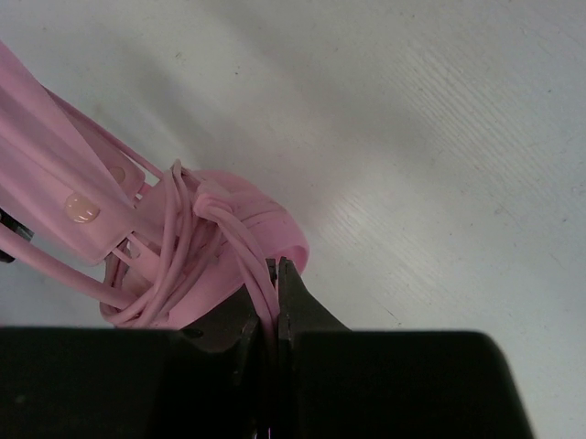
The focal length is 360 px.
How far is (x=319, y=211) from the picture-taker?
0.324 metres

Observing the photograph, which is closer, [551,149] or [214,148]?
[551,149]

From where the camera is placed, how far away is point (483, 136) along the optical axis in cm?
26.9

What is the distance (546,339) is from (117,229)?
1.133 feet

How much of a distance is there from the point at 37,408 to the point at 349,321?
0.342m

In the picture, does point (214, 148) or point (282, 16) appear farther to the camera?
point (214, 148)

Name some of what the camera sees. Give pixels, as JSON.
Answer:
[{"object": "thin pink cable", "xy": [249, 274]}]

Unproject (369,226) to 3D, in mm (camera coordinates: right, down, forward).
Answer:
(67, 1, 316)

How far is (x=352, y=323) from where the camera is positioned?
1.156 ft

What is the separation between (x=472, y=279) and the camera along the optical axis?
30.7cm

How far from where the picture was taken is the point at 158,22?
306 mm

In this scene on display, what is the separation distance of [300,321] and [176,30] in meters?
0.310

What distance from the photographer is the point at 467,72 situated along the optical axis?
0.848ft

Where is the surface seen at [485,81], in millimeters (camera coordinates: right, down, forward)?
(139, -104, 257)

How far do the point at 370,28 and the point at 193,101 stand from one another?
0.161 meters

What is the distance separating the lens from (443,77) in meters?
0.263

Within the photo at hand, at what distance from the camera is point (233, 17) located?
28.9 centimetres
